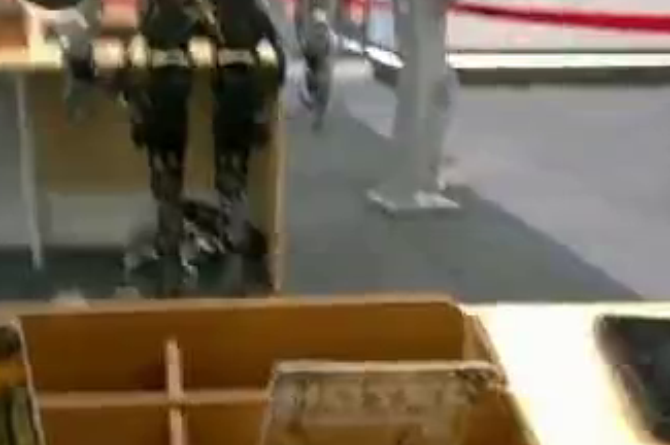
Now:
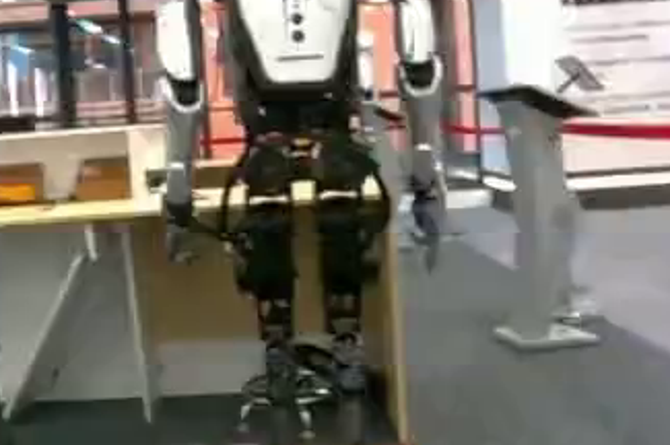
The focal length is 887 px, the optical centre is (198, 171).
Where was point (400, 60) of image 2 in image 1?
out of view
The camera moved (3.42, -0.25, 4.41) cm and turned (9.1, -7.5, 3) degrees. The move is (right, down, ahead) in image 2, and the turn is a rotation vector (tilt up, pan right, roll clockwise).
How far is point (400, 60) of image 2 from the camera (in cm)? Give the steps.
Same point in image 1: out of view, so can't triangulate
Depth by eye ≈ 201.8 cm
